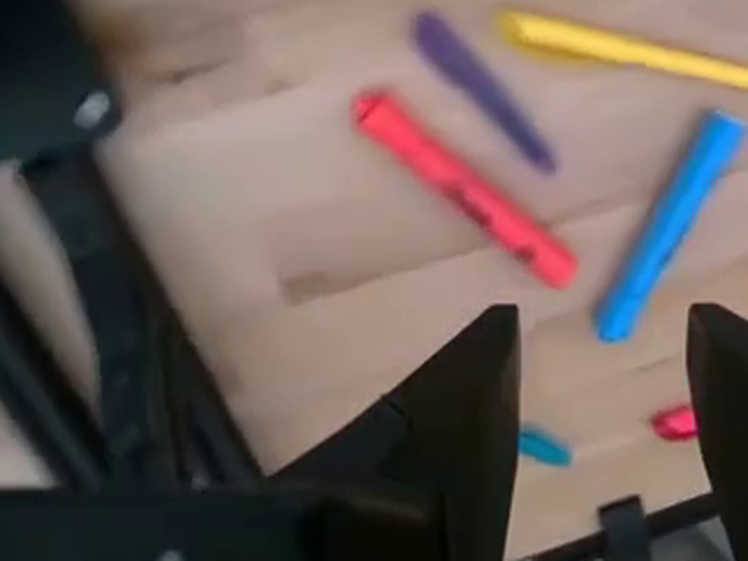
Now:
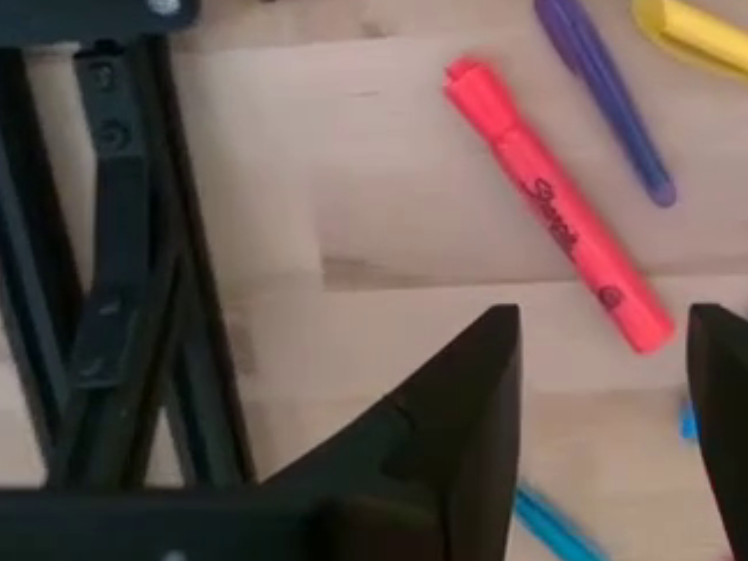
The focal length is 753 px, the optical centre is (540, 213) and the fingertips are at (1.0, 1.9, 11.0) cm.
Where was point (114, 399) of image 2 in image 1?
[157, 454]
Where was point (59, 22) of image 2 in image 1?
out of view
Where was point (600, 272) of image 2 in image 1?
[514, 237]
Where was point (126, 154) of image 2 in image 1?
[94, 246]
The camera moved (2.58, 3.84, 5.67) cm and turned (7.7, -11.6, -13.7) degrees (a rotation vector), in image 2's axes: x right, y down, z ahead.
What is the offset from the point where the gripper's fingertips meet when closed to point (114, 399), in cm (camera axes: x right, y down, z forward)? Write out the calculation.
Match in image 1: (157, 454)
Lens distortion: small
Without the rotation = (157, 454) rotated by (-7.7, 11.6, 13.7) degrees = (266, 466)
Disparity in x = 266 - 114 = 152 px
Pixels from centre = 266 - 540 = -274 px
Depth = (focal length * move right - pixels from centre * move ahead) / disparity = (753 * 2.58 - (-274) * 5.67) / 152 = (1942.74 - (-1553.58)) / 152 = 3496.32 / 152 = 23.0 cm
Right of the camera: about -13.2 cm
Down from the camera: about 5.7 cm
From the fingertips = (right, down, depth) - fingertips = (-13.2, 5.7, 23.0) - (1.0, 1.9, 11.0) = (-14.2, 3.8, 12.0) cm
Between the fingers? no
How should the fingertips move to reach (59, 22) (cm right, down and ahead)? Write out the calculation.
Match in image 1: out of view, so can't triangulate
Estimated depth: about 23.4 cm
Right of the camera: about -15.2 cm
Down from the camera: about -6.0 cm
From the fingertips = (right, down, depth) - fingertips = (-15.2, -6.0, 23.4) - (1.0, 1.9, 11.0) = (-16.2, -7.9, 12.4) cm
Between the fingers? no
